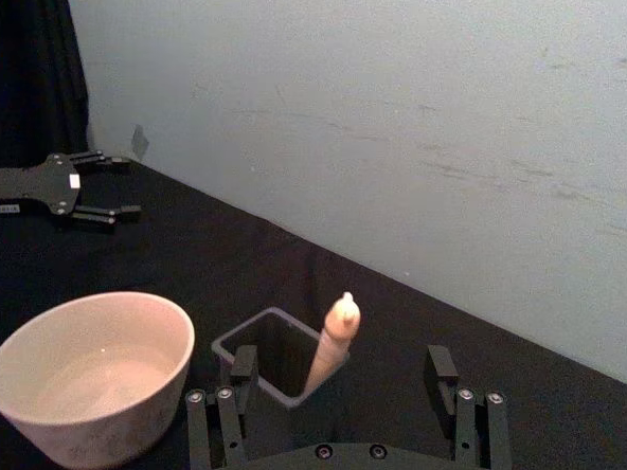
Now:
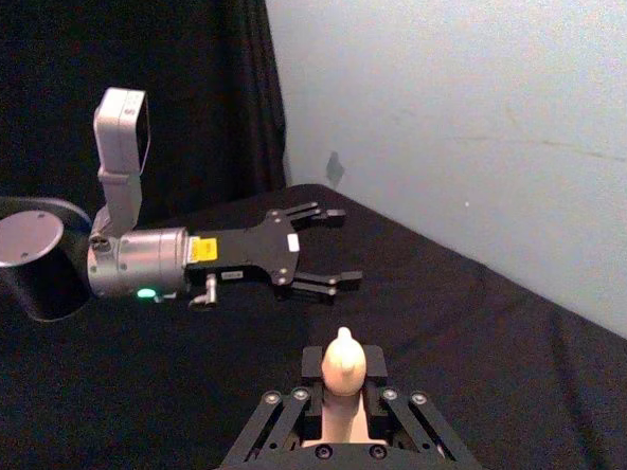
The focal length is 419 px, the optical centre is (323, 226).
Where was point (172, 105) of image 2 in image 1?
out of view
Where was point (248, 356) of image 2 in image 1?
[30, 299]
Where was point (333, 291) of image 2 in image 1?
[112, 220]
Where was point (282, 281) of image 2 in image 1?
[61, 211]
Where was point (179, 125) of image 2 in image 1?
out of view
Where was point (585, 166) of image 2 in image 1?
[327, 134]
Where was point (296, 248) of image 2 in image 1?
[77, 185]
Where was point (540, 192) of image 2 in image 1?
[301, 155]
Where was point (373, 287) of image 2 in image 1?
[166, 239]
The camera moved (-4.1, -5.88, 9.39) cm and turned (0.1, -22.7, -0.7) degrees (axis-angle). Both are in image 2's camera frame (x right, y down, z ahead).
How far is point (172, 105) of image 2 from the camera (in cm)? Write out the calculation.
Match in image 1: out of view, so can't triangulate
Depth ~ 86.3 cm
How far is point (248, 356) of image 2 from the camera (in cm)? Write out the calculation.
Match in image 1: (30, 299)
Lens distortion: small
Corrected for the turn = (30, 299) rotated by (-0.1, 22.7, 0.7) degrees = (231, 286)
Parallax in y = 286 - 356 = -70 px
Pixels from centre = 286 - 226 = 60 px
Depth = (focal length * move down - pixels from centre * move ahead) / parallax = (419 * (-5.88) - 60 * 9.39) / (-70) = (-2463.72 - 563.4) / (-70) = -3027.12 / (-70) = 43.2 cm
